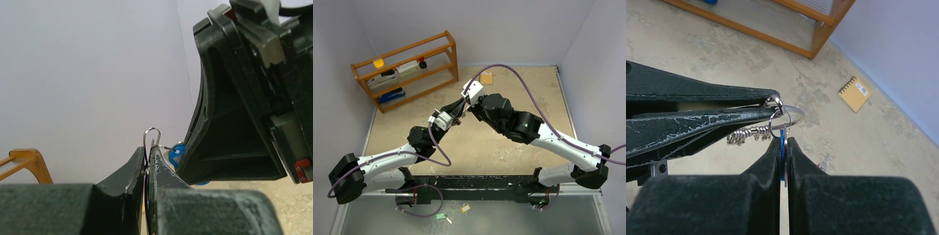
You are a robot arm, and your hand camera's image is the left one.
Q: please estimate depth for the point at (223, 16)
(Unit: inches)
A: 3 inches or so.
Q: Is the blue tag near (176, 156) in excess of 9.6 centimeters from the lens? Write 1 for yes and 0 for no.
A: 1
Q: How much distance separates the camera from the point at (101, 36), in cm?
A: Roughly 65 centimeters.
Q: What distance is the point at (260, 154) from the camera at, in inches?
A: It's about 4 inches away.
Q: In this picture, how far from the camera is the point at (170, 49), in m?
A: The camera is 0.84 meters from the point at (170, 49).
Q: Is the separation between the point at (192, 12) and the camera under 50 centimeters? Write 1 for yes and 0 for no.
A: 0
